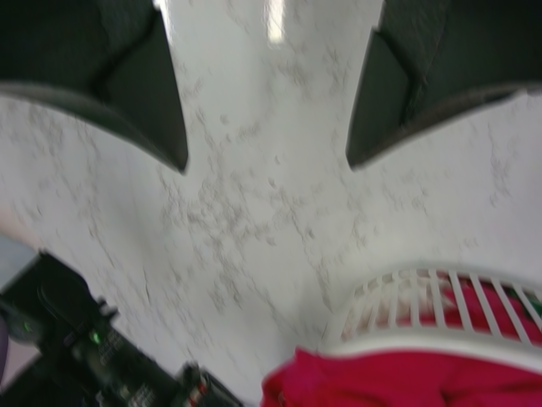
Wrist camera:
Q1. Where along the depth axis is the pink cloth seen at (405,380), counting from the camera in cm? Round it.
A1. about 34 centimetres

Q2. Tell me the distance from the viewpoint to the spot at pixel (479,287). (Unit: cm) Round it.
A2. about 35 centimetres

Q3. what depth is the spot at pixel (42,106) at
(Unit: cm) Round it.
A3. about 53 centimetres

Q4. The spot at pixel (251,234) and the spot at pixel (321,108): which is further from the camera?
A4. the spot at pixel (251,234)

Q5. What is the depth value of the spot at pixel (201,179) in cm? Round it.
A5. about 48 centimetres

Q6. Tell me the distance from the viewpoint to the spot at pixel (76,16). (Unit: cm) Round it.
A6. about 7 centimetres

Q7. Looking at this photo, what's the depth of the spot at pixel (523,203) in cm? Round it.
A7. about 36 centimetres

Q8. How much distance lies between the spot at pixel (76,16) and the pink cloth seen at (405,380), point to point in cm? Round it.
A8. about 39 centimetres

